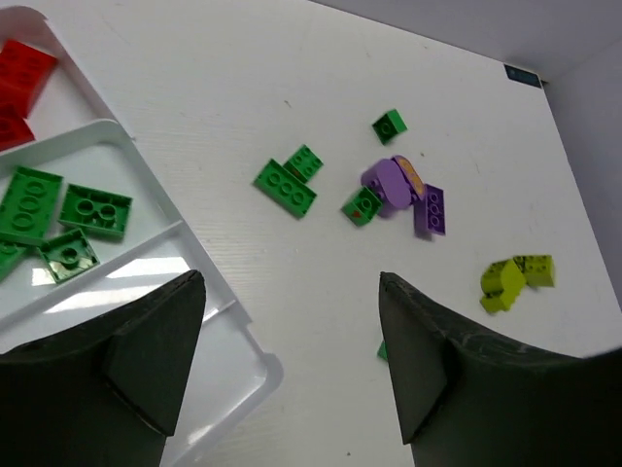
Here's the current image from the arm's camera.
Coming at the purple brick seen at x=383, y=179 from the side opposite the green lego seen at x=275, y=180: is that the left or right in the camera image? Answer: Right.
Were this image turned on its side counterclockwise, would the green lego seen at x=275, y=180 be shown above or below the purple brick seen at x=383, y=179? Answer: Below.
